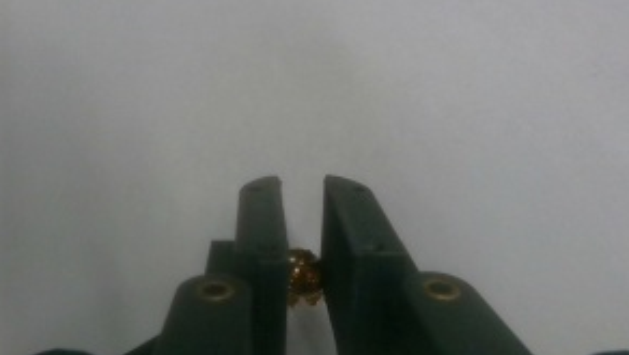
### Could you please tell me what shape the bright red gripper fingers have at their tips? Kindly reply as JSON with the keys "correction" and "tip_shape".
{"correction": "The gripper fingers are dark grey or black, not bright red.", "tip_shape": "rounded"}

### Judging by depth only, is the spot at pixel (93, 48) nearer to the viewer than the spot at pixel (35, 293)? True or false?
False

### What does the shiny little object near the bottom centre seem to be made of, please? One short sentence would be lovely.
It seems to be made of a shiny, gold-coloured metal or a metallic-looking plastic.

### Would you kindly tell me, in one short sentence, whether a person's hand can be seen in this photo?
No, there is no person's hand in view.

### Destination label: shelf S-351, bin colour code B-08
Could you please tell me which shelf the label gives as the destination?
Shelf S-351

